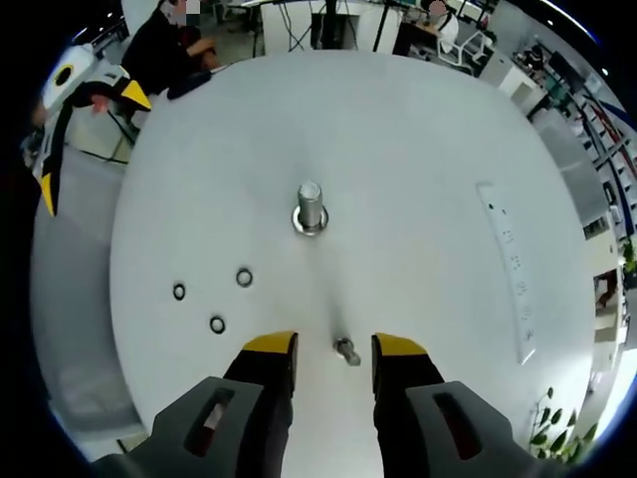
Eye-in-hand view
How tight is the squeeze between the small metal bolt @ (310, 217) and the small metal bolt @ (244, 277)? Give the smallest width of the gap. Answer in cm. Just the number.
6.2

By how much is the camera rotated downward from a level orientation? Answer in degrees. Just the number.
72

